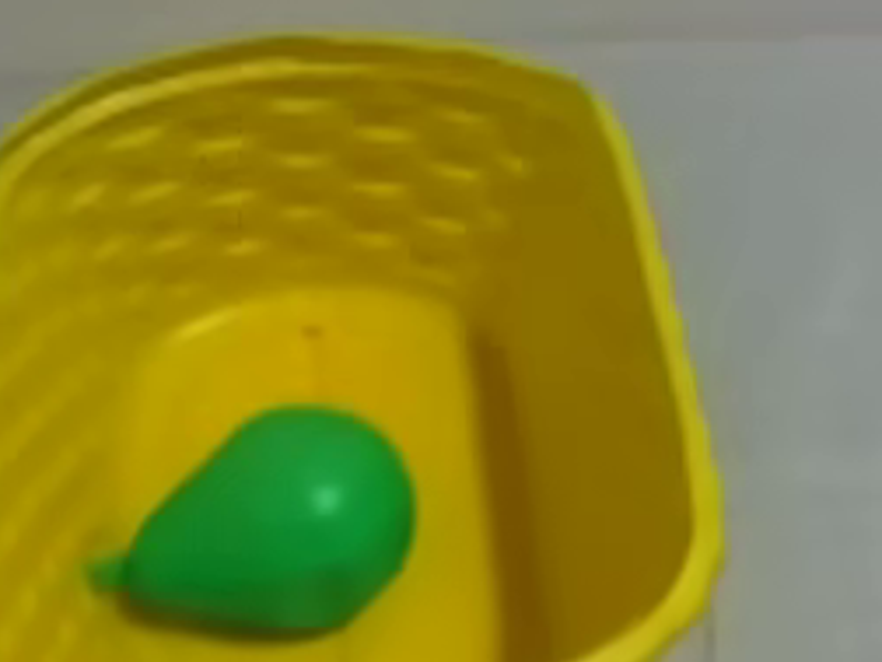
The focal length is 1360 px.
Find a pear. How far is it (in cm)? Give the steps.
Location: (267, 551)
Opposite edges: (191, 623), (382, 438)
Size in the image = √((382 - 191)² + (623 - 438)²) = 266 px
Real size ≈ 8.3 cm
Depth = focal length × real size / size in the image = 1360 × 8.3 / 266 = 42.4 cm
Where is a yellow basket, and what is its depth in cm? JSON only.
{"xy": [299, 218], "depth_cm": 47.1}
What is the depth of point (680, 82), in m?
0.587
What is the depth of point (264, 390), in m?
0.478
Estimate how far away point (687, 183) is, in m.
0.551
